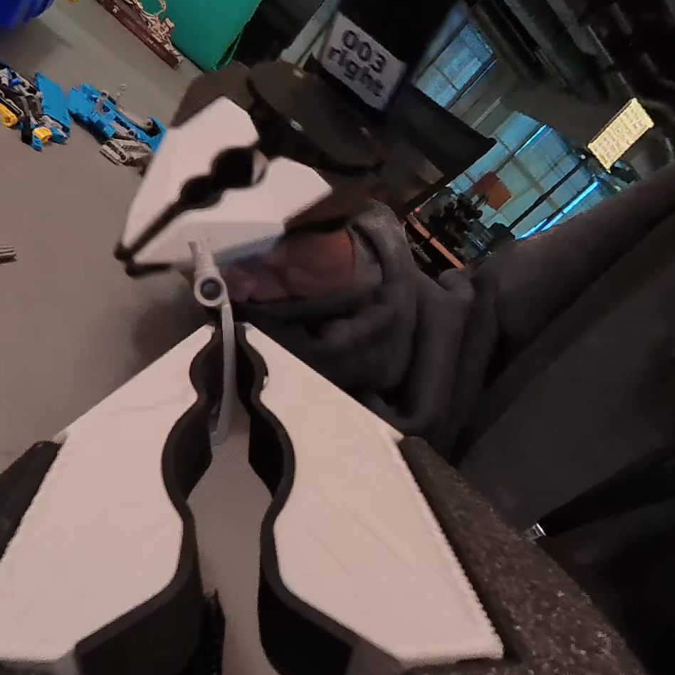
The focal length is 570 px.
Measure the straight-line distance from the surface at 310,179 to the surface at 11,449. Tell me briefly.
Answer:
approx 0.162 metres
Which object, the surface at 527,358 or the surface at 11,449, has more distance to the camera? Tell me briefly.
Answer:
My answer is the surface at 527,358.
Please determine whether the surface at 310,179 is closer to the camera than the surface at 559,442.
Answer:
yes
